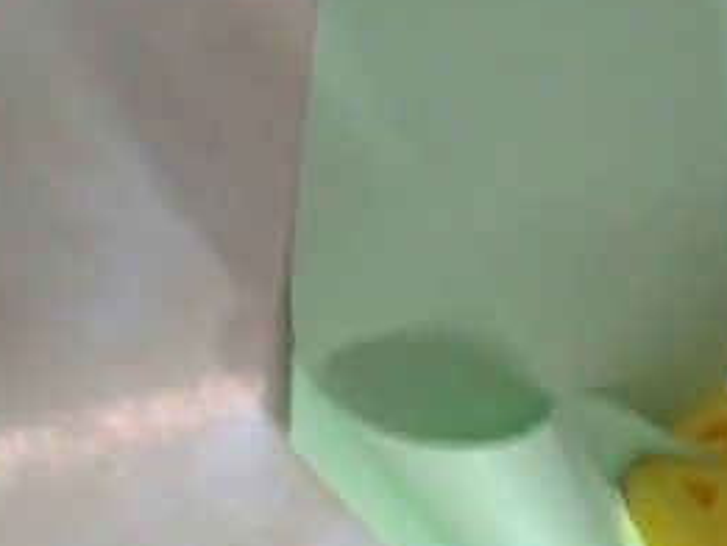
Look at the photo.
<question>I'd like to know the distance between the spot at (x=466, y=232) and the spot at (x=4, y=174). (in m) Just the number.</question>
<answer>0.062</answer>
<question>I'd like to know the distance between the spot at (x=371, y=383) and the spot at (x=575, y=332). (in m) Just the number.</question>
<answer>0.040</answer>
<question>I'd like to know the distance between the spot at (x=686, y=26) and the spot at (x=160, y=385). (in m) Just the number.</question>
<answer>0.097</answer>
<question>distance from camera to the spot at (x=575, y=332)? (in m) Just the number.</question>
<answer>0.167</answer>
<question>How far is the spot at (x=466, y=232) from me, looking through this camera? (in m) Just the number.</question>
<answer>0.148</answer>
